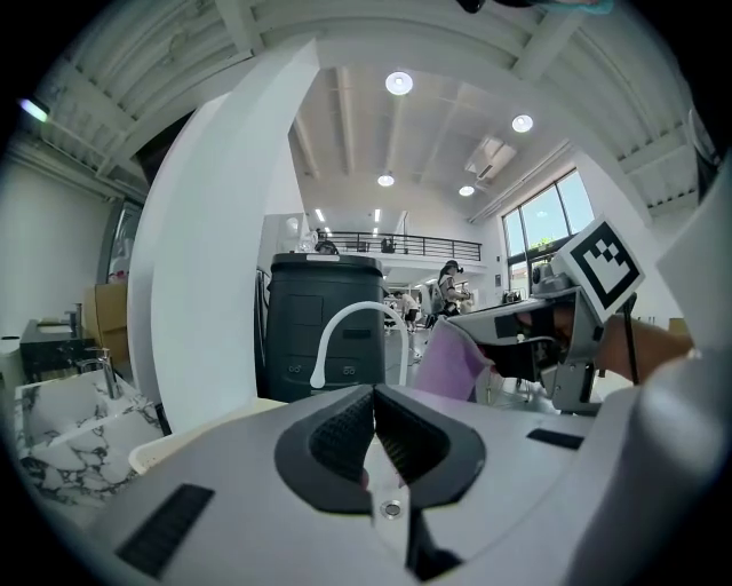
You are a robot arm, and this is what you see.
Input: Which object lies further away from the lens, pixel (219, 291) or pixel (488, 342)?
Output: pixel (219, 291)
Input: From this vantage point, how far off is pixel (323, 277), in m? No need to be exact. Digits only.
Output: 0.70
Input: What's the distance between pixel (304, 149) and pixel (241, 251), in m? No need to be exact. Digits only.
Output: 5.86
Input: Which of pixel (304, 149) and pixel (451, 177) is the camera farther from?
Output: pixel (451, 177)
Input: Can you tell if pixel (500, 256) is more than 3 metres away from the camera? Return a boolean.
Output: True
